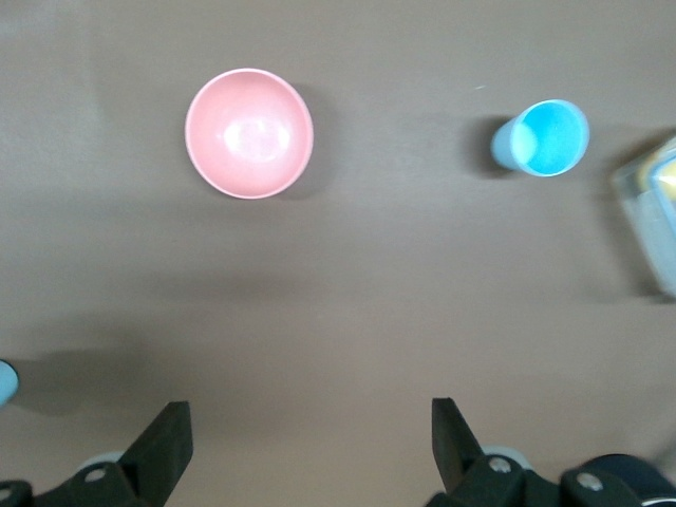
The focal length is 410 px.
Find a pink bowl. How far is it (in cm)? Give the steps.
Pixel: (249, 136)
Endpoints: (249, 69), (249, 198)
Apparent size = 198 - 69 = 129 px
Real size: about 13.4 cm
Distance = focal length * real size / apparent size = 410 * 13.4 / 129 = 42.6 cm
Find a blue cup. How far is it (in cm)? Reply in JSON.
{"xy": [543, 142], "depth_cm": 47.1}
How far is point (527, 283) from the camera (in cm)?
52.1
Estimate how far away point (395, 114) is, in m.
0.480
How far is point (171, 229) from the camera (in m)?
0.500
